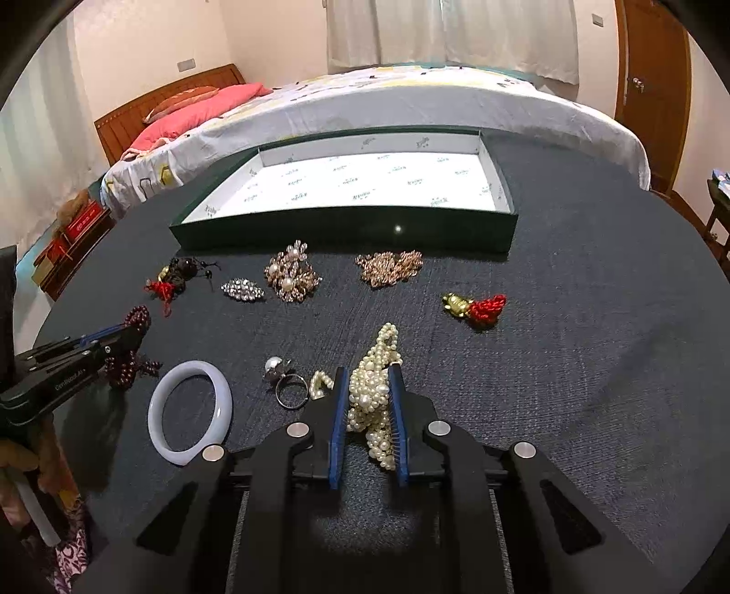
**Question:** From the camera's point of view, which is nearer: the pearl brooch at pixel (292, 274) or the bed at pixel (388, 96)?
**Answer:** pearl brooch

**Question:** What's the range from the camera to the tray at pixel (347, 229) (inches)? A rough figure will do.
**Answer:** 8

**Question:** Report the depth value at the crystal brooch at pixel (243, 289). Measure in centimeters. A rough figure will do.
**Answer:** 19

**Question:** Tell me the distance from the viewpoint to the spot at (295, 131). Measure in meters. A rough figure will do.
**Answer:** 0.55

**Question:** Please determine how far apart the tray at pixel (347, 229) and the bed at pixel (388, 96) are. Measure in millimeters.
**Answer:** 453

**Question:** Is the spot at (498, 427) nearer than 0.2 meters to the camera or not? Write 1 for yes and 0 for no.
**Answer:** 1

